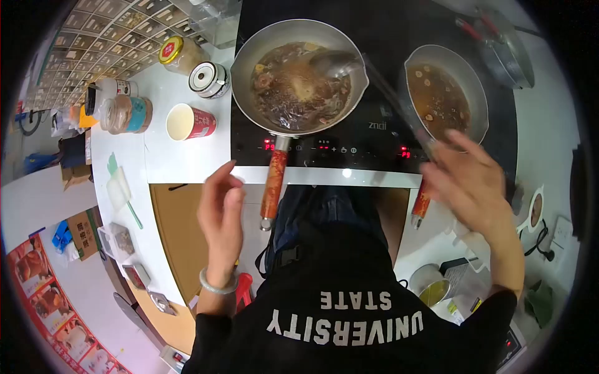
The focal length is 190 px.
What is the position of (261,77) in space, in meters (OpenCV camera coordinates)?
(-0.065, -0.233, 0.328)

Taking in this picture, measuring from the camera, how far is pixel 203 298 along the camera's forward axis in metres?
0.285

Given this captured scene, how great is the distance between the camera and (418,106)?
30.9cm

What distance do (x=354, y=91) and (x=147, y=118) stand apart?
0.627 m

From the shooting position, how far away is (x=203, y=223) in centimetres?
22.4

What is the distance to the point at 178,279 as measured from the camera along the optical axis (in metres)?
0.680

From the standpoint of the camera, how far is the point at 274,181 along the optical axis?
0.976ft

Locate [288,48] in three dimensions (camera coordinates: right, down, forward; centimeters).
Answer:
(-1.2, -29.4, 30.3)

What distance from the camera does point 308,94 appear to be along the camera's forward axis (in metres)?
0.329

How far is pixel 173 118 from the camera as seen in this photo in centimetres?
34.4

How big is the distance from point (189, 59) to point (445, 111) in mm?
618

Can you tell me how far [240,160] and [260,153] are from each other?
48 millimetres

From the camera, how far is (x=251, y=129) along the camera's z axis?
1.228 ft

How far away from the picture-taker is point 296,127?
0.347 m

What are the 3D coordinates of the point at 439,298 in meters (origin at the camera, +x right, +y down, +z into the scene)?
(0.500, 0.360, 0.440)

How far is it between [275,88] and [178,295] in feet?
2.945
